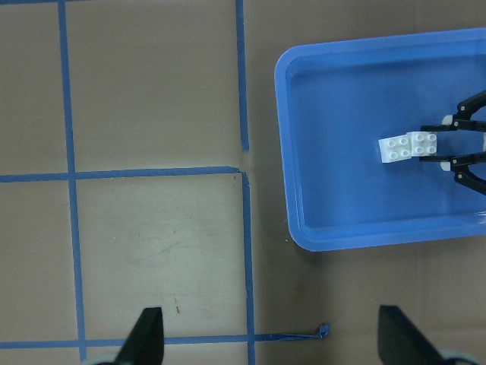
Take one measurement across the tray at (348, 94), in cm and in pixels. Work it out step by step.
True size ≈ 26.3 cm
Edges: (378, 38), (397, 243)
Apparent size = sqrt((397 - 378)^2 + (243 - 38)^2) = 206 px
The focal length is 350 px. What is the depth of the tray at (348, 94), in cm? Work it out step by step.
Depth = focal length * true size / apparent size = 350 * 26.3 / 206 = 44.7 cm
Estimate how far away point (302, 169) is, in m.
0.487
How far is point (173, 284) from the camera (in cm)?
49.9
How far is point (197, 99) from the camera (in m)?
0.484
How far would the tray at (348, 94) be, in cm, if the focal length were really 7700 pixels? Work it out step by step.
Depth = focal length * true size / apparent size = 7700 * 26.3 / 206 = 983.1 cm
